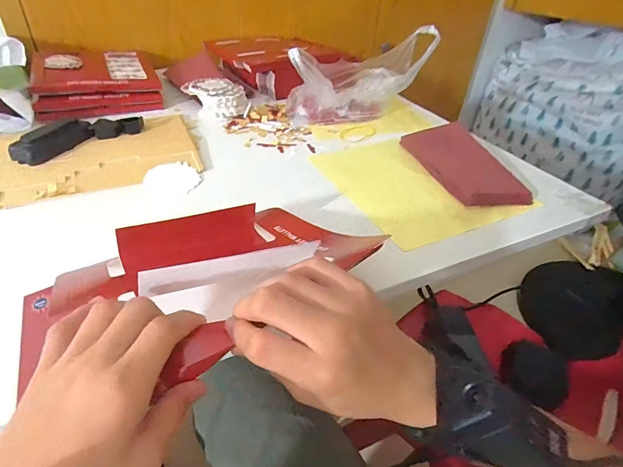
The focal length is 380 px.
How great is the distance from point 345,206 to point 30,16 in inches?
27.89

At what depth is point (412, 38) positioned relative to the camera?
0.61m

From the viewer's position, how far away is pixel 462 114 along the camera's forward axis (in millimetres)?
1436

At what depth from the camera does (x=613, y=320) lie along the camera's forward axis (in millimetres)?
1115

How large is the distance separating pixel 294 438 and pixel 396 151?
15.77 inches

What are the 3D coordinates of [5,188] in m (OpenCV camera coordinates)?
(-0.368, -0.055, 0.425)

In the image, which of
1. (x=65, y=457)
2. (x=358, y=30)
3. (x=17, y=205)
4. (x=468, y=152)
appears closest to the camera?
(x=65, y=457)

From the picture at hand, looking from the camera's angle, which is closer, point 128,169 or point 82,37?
point 128,169

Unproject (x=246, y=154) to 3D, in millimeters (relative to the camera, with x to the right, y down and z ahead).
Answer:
(-97, -115, 544)

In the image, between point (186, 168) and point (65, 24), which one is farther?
point (65, 24)

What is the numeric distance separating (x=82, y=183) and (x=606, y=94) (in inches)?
51.19

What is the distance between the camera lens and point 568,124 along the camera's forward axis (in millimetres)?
1183

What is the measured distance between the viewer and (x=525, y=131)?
1.31m

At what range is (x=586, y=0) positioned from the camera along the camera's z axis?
1.12 metres

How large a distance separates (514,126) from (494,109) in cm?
9.0

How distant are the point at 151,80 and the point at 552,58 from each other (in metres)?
1.26

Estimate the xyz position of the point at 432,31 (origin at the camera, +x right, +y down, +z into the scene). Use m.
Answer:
(0.182, -0.308, 0.590)

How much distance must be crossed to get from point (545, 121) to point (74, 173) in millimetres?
1326

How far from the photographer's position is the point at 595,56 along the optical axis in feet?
3.89

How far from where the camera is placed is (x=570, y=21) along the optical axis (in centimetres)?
120.0

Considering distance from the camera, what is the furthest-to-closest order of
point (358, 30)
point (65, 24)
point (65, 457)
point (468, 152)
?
point (358, 30) → point (65, 24) → point (468, 152) → point (65, 457)

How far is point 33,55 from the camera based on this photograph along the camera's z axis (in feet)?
2.25
